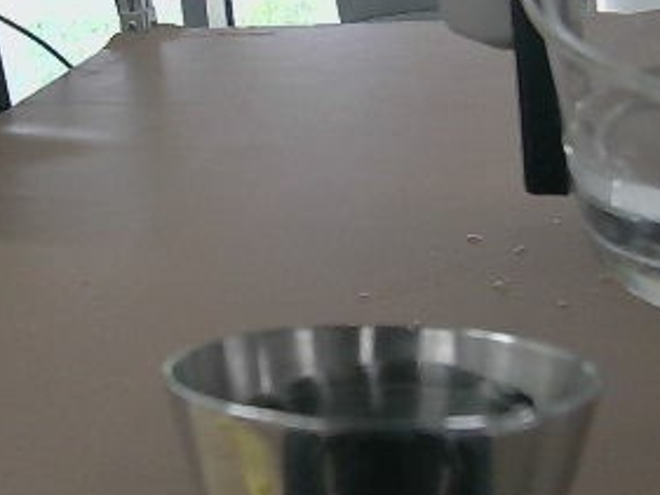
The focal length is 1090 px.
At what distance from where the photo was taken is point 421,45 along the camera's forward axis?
1095mm

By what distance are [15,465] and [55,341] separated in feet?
0.374

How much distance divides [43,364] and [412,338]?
0.412 meters

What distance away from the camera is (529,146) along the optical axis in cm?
19.6

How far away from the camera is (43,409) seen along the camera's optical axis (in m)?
0.521

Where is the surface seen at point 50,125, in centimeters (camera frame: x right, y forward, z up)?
(-24.7, 95.0, 10.8)

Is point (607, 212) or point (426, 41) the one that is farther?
point (426, 41)

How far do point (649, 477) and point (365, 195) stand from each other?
0.339 metres

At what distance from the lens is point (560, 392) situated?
16.0 cm

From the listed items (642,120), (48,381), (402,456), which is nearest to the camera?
(402,456)

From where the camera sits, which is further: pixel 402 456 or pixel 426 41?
pixel 426 41

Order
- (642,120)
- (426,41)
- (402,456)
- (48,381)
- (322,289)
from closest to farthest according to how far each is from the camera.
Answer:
(402,456) < (642,120) < (48,381) < (322,289) < (426,41)

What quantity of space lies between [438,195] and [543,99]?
0.544 m

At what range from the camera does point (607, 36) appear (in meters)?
0.159

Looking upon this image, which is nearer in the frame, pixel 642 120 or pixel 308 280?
pixel 642 120

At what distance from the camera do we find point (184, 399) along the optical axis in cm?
12.5

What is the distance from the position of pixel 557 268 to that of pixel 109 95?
0.550 metres

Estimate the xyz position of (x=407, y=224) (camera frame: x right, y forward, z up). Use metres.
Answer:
(0.048, 0.689, 0.015)

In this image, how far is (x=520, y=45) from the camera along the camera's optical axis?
0.592ft

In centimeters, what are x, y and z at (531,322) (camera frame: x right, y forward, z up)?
(10.2, 56.2, -3.8)

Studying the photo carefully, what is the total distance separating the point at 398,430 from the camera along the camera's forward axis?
0.117m

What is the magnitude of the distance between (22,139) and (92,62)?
0.251 metres

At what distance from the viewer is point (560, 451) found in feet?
0.407
